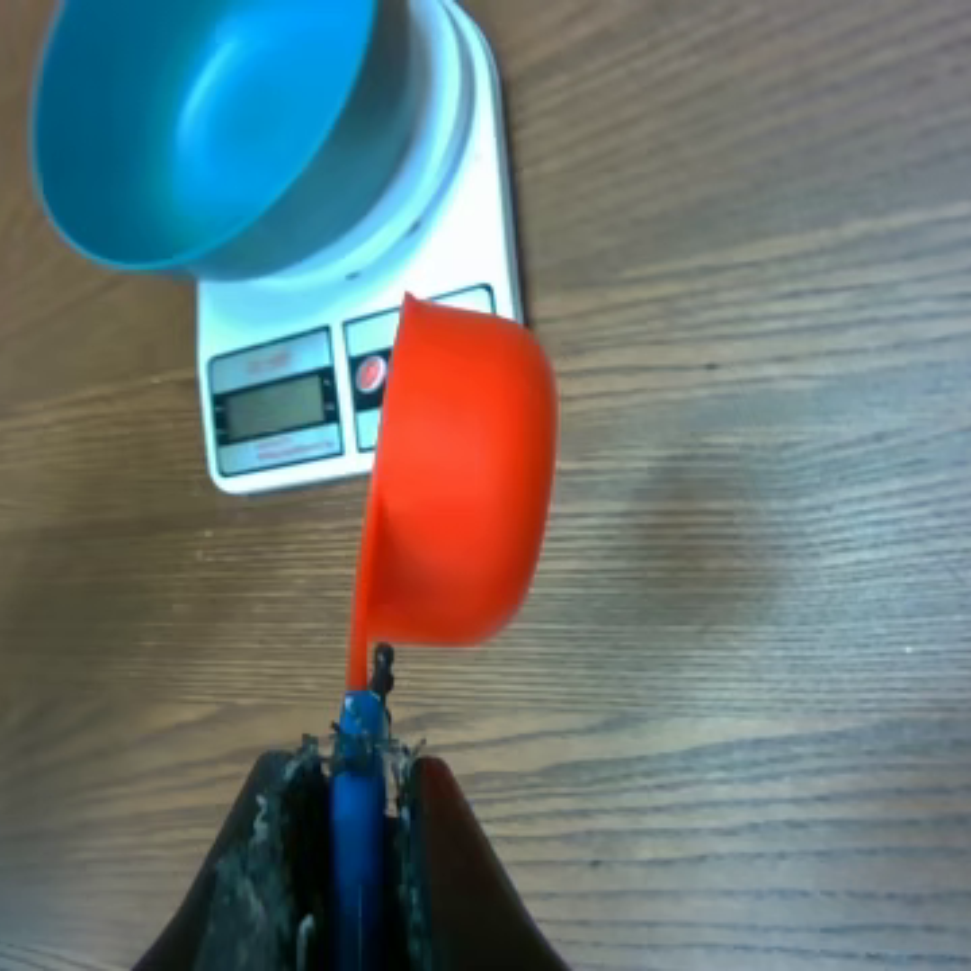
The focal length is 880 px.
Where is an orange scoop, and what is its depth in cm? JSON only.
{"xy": [457, 508], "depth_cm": 13.6}
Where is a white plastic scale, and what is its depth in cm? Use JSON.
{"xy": [295, 327], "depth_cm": 37.8}
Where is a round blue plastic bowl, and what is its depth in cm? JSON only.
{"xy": [222, 106], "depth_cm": 39.5}
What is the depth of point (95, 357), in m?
0.476
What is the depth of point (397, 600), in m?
0.140
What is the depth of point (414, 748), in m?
0.346
